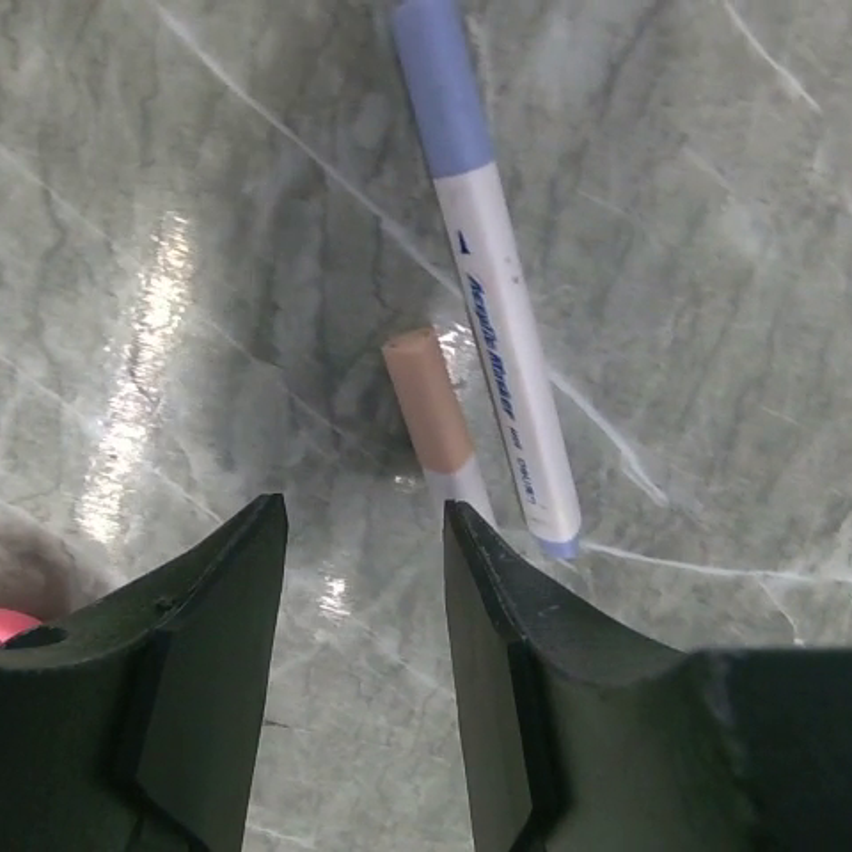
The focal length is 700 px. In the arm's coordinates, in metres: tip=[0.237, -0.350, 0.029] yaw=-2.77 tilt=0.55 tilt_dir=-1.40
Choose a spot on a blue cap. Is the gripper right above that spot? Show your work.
Blue cap: at (432, 45)
Where the gripper would land: (359, 482)
Offset right in the picture ≈ 0.013 m
Offset up in the picture ≈ 0.091 m
Picture right, in the arm's axes = (cos(yaw), sin(yaw)) = (cos(-2.77), sin(-2.77)) = (-0.932, -0.363)
Picture up, in the arm's axes = (-sin(yaw), cos(yaw)) = (0.363, -0.932)
Move = offset right · picture right + offset up · picture up = 0.013 · (-0.932, -0.363) + 0.091 · (0.363, -0.932) = (0.021, -0.090) m
New position = tip + move = (0.237, -0.350) + (0.021, -0.090) = (0.258, -0.440) m
Length of the move = √(0.021² + (-0.090)²) = 0.092 m
Lined up (within 0.02 m)? 0.092 ≥ 0.02, so no
